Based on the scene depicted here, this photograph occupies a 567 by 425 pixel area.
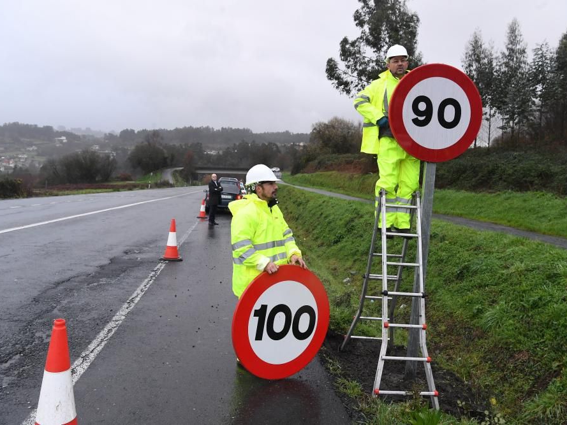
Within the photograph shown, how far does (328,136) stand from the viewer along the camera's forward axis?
7756cm

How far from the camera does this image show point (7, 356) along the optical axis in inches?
182

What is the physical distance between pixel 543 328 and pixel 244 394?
281cm

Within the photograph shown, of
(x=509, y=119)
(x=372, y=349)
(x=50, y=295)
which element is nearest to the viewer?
(x=372, y=349)

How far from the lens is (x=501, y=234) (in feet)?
26.5

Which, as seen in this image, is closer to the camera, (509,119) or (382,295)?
(382,295)

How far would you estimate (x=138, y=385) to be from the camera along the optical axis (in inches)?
162

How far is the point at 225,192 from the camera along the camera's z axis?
23432mm

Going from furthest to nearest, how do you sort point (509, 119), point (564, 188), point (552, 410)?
point (509, 119) > point (564, 188) > point (552, 410)

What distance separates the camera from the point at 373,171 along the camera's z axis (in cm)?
3781

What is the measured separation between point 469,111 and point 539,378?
2.34 m

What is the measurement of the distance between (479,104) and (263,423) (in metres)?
3.11

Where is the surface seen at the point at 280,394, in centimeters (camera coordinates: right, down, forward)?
(-2, 157, 408)

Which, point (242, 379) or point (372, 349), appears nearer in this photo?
point (242, 379)

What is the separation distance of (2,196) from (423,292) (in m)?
34.1

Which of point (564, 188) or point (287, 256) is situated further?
point (564, 188)

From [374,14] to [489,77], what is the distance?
62.1 ft

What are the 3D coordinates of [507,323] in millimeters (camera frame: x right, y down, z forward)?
(2254, 1117, 4709)

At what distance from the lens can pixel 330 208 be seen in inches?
674

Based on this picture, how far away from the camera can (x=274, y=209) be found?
461 centimetres

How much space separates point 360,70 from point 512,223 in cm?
2184

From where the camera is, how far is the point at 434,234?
28.1ft

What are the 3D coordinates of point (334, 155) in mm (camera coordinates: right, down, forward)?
(7146, -7940, 65880)
